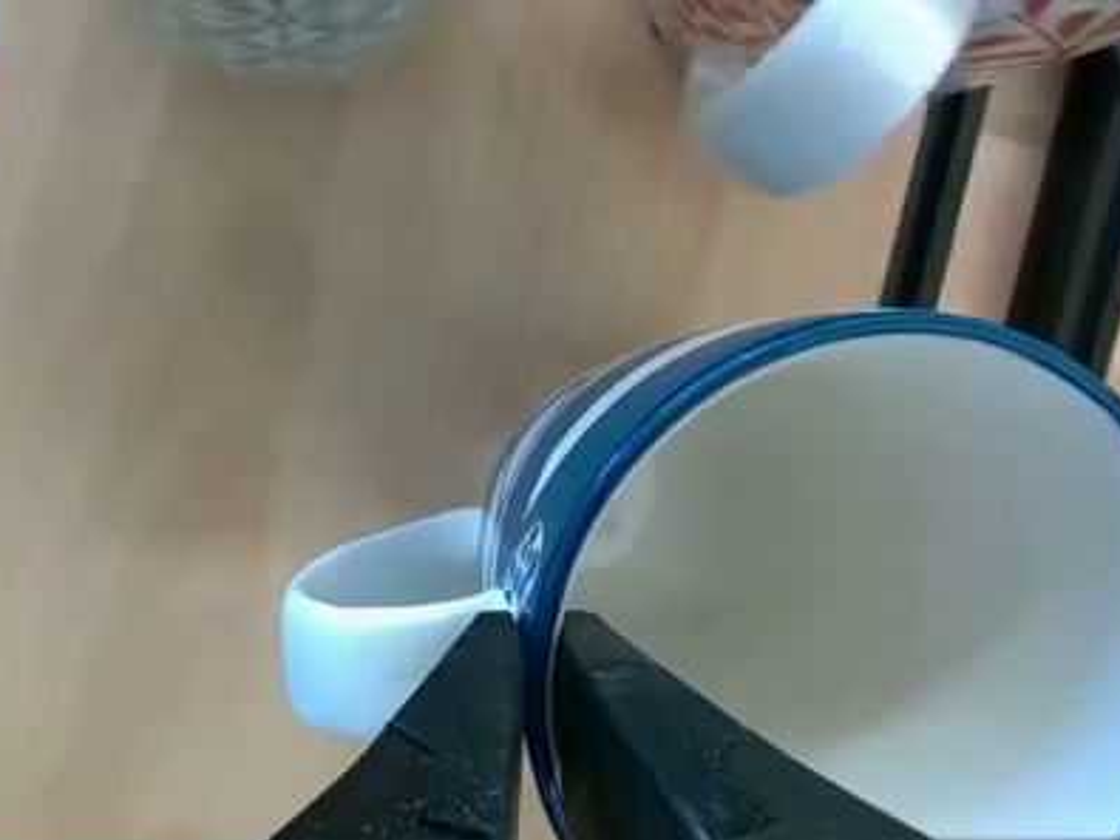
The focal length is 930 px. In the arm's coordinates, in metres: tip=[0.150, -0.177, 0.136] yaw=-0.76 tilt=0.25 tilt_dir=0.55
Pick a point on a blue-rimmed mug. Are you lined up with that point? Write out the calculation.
Blue-rimmed mug: pixel (900, 594)
Where the gripper would land: (485, 538)
Gap right in the image ≈ 0.055 m
Gap up in the image ≈ 0.003 m
Image right, in the arm's axes = (cos(yaw), sin(yaw)) = (cos(-0.76), sin(-0.76)) = (0.725, -0.689)
Image up, in the arm's axes = (-sin(yaw), cos(yaw)) = (0.689, 0.725)
Move = gap right × image right + gap up × image up = 0.055 × (0.725, -0.689) + 0.003 × (0.689, 0.725) = (0.042, -0.036) m
Goal = tip + move = (0.150, -0.177) + (0.042, -0.036) = (0.192, -0.213) m
Length of the move = √(0.042² + (-0.036)²) = 0.055 m
Lined up (within 0.02 m)? 0.055 ≥ 0.02, so no
